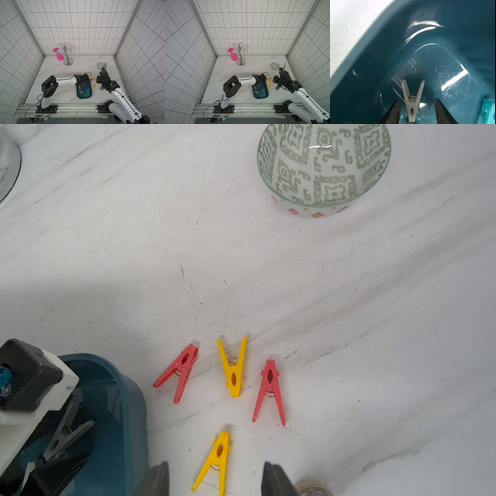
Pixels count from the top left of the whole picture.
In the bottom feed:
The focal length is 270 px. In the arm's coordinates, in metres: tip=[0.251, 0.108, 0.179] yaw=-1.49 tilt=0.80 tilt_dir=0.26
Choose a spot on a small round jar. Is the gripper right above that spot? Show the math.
Small round jar: pixel (315, 495)
Where the gripper would land: (249, 445)
Gap right in the image: about 0.051 m
Gap up in the image: about -0.028 m
Image right, in the arm's axes = (cos(yaw), sin(yaw)) = (cos(-1.49), sin(-1.49)) = (0.081, -0.997)
Image up, in the arm's axes = (-sin(yaw), cos(yaw)) = (0.997, 0.081)
Move = gap right * image right + gap up * image up = 0.051 * (0.081, -0.997) + (-0.028) * (0.997, 0.081) = (-0.024, -0.053) m
Target = tip + move = (0.251, 0.108) + (-0.024, -0.053) = (0.227, 0.055) m
Length of the move = sqrt((-0.024)^2 + (-0.053)^2) = 0.058 m
Lined up (within 0.02 m)? 0.058 >= 0.02, so no
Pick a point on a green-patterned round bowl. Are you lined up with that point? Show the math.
Green-patterned round bowl: pixel (323, 151)
Where the gripper would land: (249, 445)
Gap right in the image: about 0.092 m
Gap up in the image: about 0.285 m
Image right, in the arm's axes = (cos(yaw), sin(yaw)) = (cos(-1.49), sin(-1.49)) = (0.081, -0.997)
Image up, in the arm's axes = (-sin(yaw), cos(yaw)) = (0.997, 0.081)
Move = gap right * image right + gap up * image up = 0.092 * (0.081, -0.997) + 0.285 * (0.997, 0.081) = (0.292, -0.069) m
Target = tip + move = (0.251, 0.108) + (0.292, -0.069) = (0.543, 0.039) m
Length of the move = sqrt(0.292^2 + (-0.069)^2) = 0.300 m
Lined up (within 0.02 m)? 0.300 >= 0.02, so no
